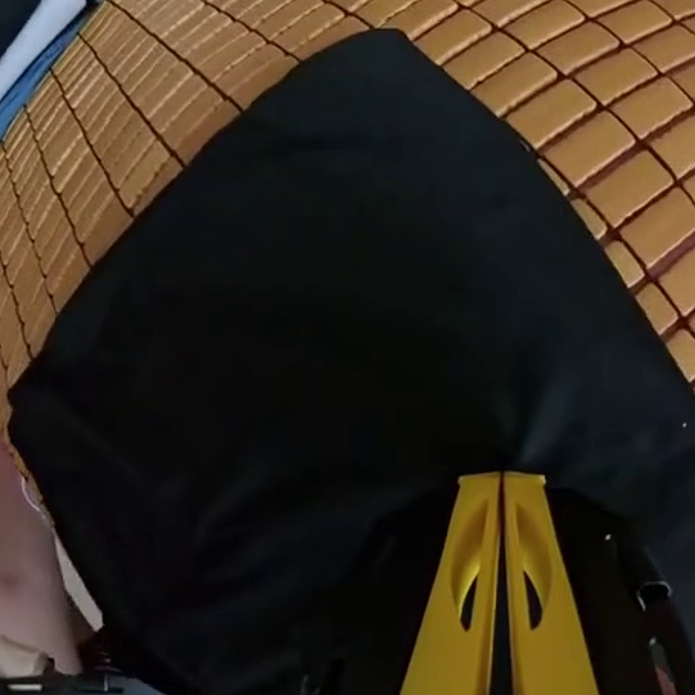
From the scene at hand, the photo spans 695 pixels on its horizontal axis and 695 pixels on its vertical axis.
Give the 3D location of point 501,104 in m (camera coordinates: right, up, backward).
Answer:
(0.050, 0.097, -0.152)

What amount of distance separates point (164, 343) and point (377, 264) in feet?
0.301

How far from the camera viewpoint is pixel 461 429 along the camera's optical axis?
13.9 cm

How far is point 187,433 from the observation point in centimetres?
17.1

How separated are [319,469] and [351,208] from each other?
0.303 feet

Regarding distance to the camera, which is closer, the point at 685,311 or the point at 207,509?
the point at 685,311

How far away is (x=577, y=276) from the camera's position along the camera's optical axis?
0.436ft

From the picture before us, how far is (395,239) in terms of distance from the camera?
0.496 feet

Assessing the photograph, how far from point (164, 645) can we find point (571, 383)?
8.49 inches

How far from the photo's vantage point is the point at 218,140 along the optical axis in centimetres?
18.0

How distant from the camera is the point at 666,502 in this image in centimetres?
11.6

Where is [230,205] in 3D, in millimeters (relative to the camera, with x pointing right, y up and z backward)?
(-48, 56, -172)

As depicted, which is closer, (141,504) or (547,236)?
(547,236)

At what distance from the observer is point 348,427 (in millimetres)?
151

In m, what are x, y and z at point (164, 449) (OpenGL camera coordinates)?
(-0.078, -0.037, -0.175)

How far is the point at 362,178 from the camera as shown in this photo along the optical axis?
6.14 inches

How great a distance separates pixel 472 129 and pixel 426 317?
7.2 centimetres

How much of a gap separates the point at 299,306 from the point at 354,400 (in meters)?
0.039

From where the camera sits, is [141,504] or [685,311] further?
[141,504]

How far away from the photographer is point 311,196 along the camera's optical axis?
0.161 m

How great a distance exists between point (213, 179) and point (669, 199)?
0.174 meters
